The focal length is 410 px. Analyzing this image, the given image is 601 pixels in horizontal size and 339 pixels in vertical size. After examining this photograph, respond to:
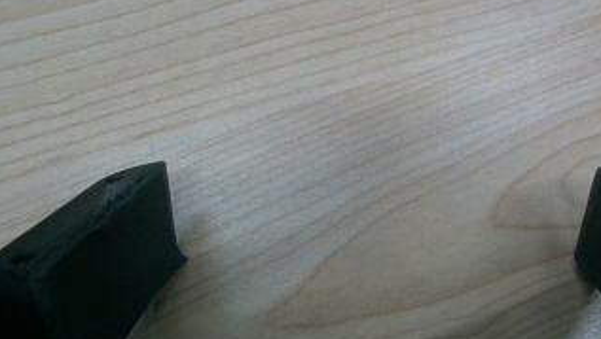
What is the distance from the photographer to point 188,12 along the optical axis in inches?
5.13

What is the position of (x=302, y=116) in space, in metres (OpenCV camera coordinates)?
(0.001, -0.014, 0.112)

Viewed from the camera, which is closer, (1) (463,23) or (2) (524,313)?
(2) (524,313)

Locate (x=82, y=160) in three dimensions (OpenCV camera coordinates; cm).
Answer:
(-5.6, -0.2, 11.1)

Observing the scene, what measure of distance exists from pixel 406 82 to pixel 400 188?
3.2 centimetres

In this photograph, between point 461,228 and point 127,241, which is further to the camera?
point 461,228

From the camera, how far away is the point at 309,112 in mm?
112

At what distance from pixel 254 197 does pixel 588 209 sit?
2.88 inches

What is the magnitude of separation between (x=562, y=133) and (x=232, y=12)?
10.2cm

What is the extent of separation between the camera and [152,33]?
128 mm

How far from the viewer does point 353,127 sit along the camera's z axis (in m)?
0.11

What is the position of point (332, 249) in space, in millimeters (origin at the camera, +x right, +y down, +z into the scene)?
(8, 19, 96)

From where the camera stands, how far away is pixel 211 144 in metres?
0.11

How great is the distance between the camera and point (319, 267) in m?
0.10

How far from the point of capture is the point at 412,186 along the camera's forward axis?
101mm

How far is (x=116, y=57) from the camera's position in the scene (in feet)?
0.41

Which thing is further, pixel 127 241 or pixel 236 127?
pixel 236 127

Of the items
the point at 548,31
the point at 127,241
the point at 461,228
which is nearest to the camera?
the point at 127,241

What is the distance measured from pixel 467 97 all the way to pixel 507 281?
0.05 meters

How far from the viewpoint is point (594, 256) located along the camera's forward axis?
76 millimetres

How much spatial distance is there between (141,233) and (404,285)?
0.184 feet

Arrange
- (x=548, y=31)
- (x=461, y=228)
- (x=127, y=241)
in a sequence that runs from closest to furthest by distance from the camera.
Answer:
(x=127, y=241)
(x=461, y=228)
(x=548, y=31)
